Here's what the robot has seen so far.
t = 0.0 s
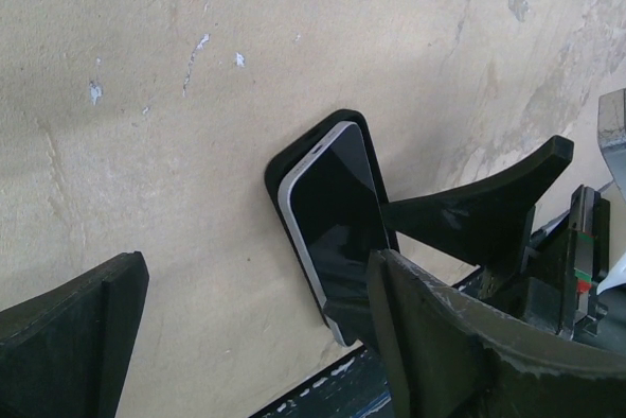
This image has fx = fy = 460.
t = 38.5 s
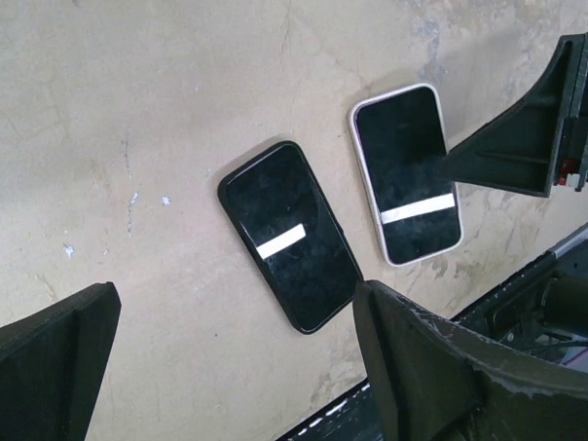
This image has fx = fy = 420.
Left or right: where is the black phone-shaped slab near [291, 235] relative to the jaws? right
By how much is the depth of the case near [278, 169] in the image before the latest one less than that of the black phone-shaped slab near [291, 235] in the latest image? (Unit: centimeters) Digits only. 7.6
